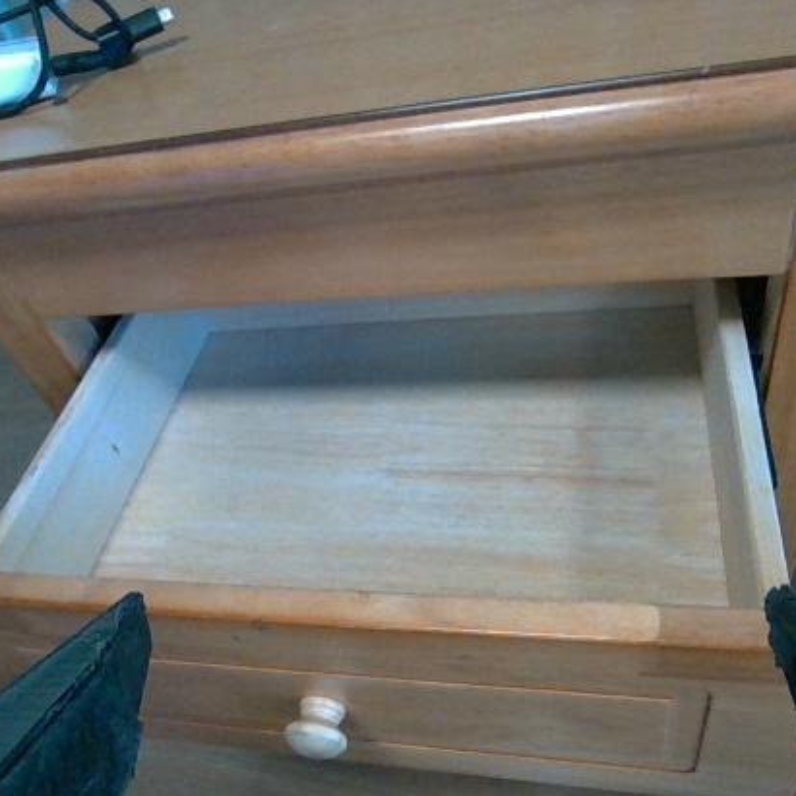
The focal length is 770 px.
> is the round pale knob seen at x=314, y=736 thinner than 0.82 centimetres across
No.
